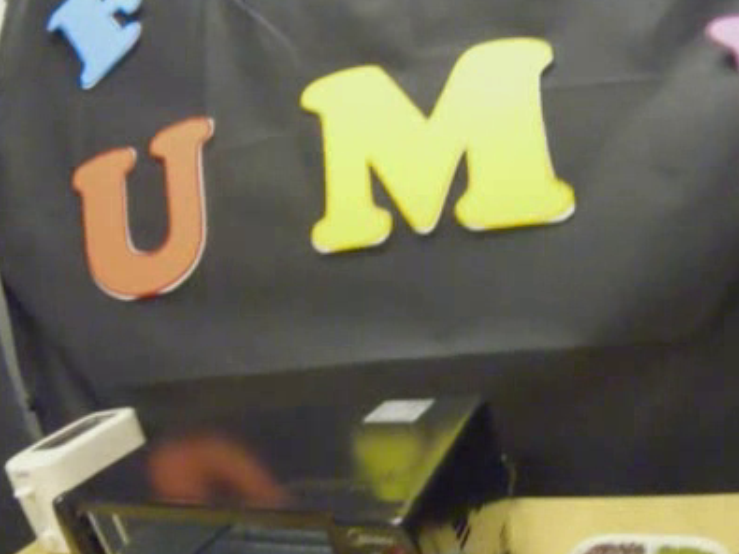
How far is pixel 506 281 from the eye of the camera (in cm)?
73.9

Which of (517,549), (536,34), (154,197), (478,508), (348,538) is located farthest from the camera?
(154,197)

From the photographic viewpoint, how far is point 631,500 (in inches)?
24.85

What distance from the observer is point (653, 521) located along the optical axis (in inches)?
22.05

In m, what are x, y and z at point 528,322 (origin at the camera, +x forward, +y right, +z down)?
(0.728, 0.196, 0.062)

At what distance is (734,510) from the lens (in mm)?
540

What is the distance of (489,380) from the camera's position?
745 mm

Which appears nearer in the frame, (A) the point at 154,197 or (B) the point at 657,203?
(B) the point at 657,203

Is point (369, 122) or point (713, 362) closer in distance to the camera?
point (713, 362)

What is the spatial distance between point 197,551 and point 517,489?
0.422m

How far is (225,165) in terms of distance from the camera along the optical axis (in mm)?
872

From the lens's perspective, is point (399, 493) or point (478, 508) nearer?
point (399, 493)

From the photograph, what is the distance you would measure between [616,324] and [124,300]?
735mm

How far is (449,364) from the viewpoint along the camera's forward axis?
763 mm

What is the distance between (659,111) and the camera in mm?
665

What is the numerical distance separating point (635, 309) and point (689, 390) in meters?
0.134

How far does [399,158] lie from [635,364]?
1.395 ft

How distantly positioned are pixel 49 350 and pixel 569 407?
0.874 metres

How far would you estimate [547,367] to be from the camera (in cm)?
71.9

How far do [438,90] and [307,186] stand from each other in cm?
22.5

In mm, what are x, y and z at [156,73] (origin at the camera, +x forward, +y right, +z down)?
(900, -356, -395)

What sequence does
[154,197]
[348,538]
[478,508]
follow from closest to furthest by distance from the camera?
[348,538] < [478,508] < [154,197]

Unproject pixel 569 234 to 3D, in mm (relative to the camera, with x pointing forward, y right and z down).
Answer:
(710, 239, -65)
